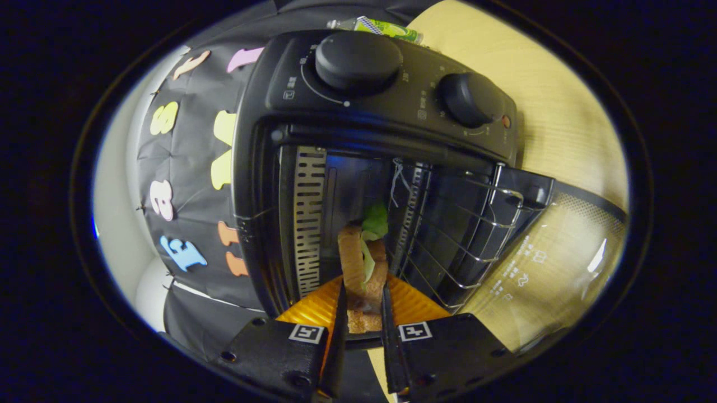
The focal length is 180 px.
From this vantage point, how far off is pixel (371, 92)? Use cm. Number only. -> 6.3
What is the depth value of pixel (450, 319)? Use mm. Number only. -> 60
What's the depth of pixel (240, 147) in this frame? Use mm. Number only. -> 64
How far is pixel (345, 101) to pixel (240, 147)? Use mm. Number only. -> 53
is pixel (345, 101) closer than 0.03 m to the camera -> no
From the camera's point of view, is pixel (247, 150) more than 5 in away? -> no
